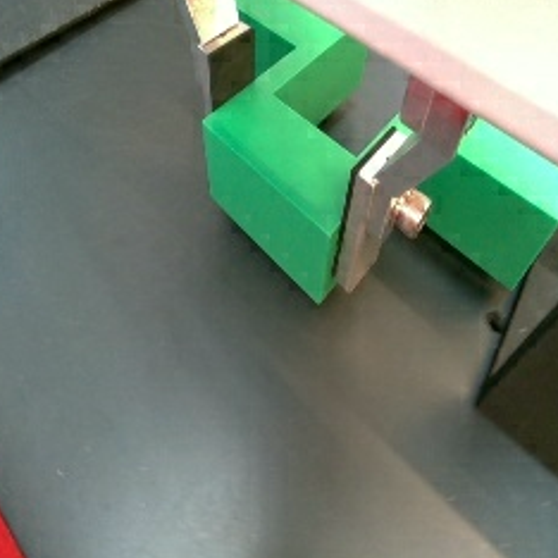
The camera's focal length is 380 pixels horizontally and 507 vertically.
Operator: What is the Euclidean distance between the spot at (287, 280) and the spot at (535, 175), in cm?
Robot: ~10.0 centimetres.
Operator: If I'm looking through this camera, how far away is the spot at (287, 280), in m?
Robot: ~0.156 metres.
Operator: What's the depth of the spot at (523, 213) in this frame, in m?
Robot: ~0.141 metres.
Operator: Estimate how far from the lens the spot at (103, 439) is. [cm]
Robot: ~12.3 centimetres.
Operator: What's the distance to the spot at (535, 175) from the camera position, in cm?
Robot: ~14.5 centimetres.
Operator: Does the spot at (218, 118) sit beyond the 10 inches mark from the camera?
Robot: Nope.
